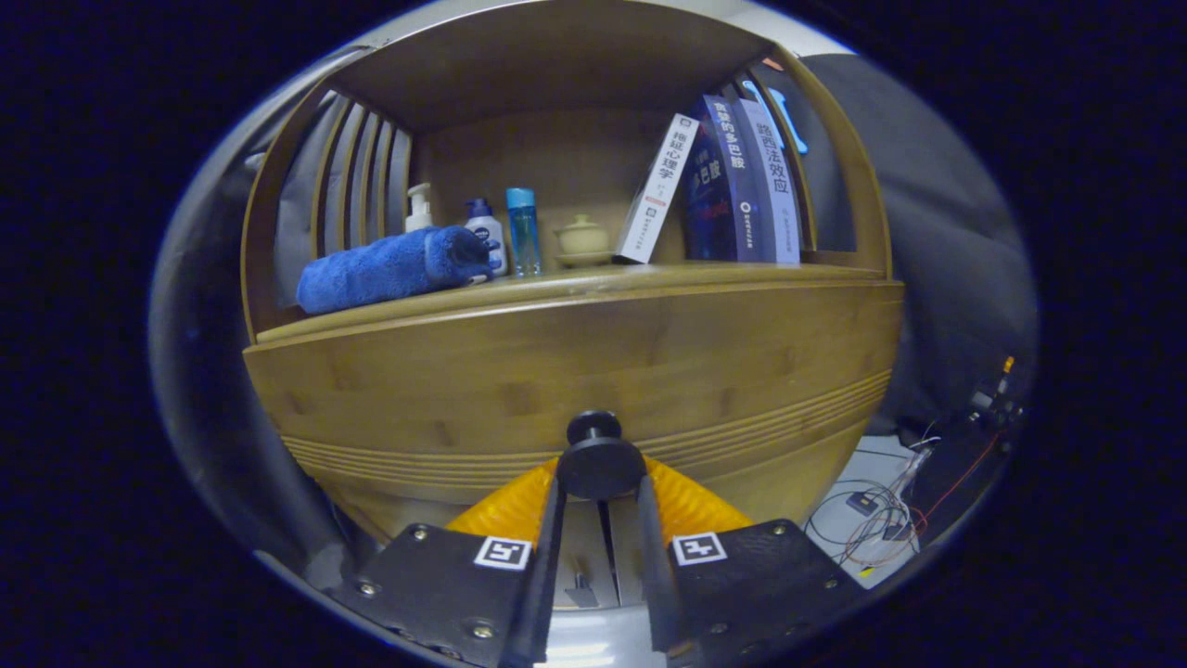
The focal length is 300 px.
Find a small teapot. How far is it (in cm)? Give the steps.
Position in the image: (582, 237)
Edges: (559, 244), (608, 236)
Size in pixels = √((608 - 559)² + (244 - 236)²) = 50 px
Actual size ≈ 6.5 cm
Depth = focal length · actual size / size in pixels = 300 · 6.5 / 50 = 39.0 cm
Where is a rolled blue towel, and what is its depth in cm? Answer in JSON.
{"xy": [389, 266], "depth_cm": 17.5}
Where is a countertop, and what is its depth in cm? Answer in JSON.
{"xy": [705, 275], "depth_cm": 14.4}
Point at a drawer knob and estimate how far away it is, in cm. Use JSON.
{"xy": [599, 460], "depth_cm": 11.7}
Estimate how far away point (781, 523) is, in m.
0.06
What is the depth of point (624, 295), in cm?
13.5
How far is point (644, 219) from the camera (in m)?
0.31
